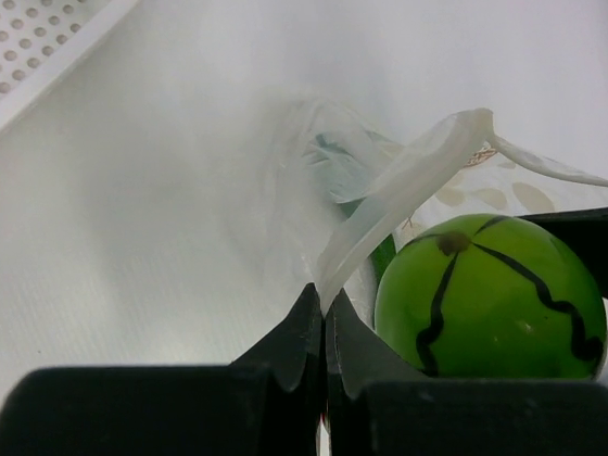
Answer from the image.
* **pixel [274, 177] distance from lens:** 13in
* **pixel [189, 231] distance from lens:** 12in
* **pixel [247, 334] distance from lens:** 13in
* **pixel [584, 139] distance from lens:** 19in
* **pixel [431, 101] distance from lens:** 16in
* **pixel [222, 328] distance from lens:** 13in
